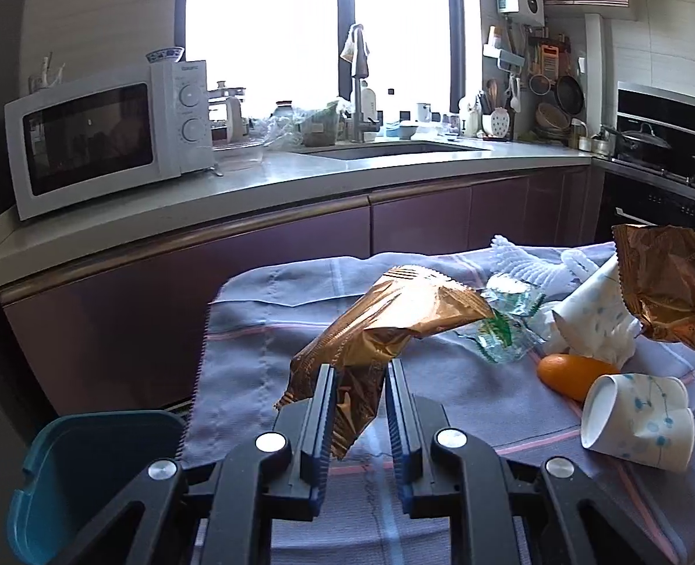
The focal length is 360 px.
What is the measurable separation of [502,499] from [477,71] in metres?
1.994

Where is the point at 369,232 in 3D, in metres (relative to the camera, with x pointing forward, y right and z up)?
(0.749, 0.047, 0.106)

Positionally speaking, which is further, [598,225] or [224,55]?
[598,225]

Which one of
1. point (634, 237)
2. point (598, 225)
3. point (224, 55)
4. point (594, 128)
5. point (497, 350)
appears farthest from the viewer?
point (594, 128)

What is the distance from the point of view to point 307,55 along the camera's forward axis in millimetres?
1176

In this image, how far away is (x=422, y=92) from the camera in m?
1.579

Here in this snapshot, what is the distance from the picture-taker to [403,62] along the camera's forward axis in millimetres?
1450

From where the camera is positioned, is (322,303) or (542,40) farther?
(542,40)

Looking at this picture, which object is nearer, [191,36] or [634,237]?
[634,237]

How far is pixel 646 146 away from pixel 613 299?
173.0 cm

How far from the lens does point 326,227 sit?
685mm

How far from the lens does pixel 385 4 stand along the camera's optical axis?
4.144 feet

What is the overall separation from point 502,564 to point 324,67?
4.914 feet

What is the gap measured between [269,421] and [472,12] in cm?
205.3

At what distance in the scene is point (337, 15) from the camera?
3.811 feet

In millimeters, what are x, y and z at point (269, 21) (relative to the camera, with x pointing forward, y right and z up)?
(1041, -296, 956)

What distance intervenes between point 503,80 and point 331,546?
2.067 meters

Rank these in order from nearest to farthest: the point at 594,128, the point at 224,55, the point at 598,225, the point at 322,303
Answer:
the point at 322,303 < the point at 224,55 < the point at 598,225 < the point at 594,128

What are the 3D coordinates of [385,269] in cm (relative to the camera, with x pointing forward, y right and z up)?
(42.1, 4.4, 1.5)

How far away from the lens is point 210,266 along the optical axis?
1.889 ft

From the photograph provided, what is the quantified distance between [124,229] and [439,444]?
547 millimetres

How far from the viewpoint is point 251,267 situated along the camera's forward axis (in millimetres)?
620

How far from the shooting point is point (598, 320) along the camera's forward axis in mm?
236
